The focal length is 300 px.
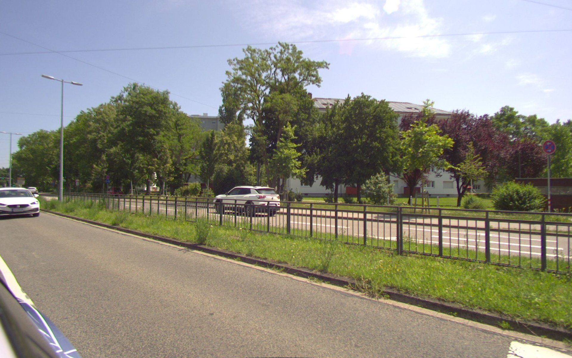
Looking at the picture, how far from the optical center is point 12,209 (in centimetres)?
1473

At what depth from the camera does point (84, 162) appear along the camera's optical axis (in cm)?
5911

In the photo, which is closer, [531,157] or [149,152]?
[531,157]

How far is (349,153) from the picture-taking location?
30.5m

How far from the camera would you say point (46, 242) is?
8.08 metres

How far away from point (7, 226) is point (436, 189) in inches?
2190

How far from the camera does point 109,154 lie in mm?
51267

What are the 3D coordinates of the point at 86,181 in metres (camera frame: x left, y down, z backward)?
(35.28, 0.54, -53.68)

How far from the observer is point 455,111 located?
3170 cm

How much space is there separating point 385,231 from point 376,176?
13.4 meters

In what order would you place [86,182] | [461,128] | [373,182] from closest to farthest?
[373,182], [461,128], [86,182]

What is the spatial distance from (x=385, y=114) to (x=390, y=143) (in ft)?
10.4

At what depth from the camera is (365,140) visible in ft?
96.1

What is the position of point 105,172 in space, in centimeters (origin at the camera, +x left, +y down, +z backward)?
(2868, -81, -4841)

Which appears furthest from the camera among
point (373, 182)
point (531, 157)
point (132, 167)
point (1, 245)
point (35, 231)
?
point (132, 167)

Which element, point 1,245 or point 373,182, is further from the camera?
point 373,182

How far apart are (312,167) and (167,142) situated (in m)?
22.9

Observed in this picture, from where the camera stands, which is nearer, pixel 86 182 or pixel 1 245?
pixel 1 245

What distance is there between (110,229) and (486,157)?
33033mm

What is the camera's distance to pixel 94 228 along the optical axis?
36.0 ft

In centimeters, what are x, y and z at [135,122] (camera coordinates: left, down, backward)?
(2058, -758, -4194)

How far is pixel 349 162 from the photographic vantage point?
86.4 ft

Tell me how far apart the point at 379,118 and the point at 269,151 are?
13812mm
